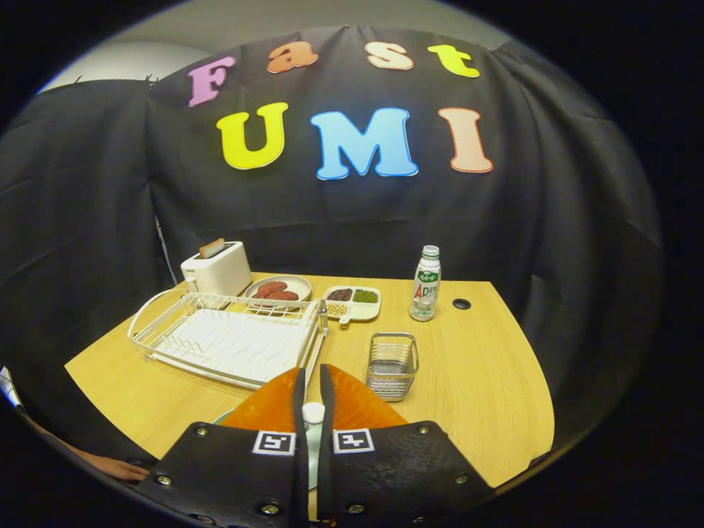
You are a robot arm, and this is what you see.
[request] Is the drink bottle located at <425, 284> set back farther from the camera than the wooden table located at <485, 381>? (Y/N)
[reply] Y
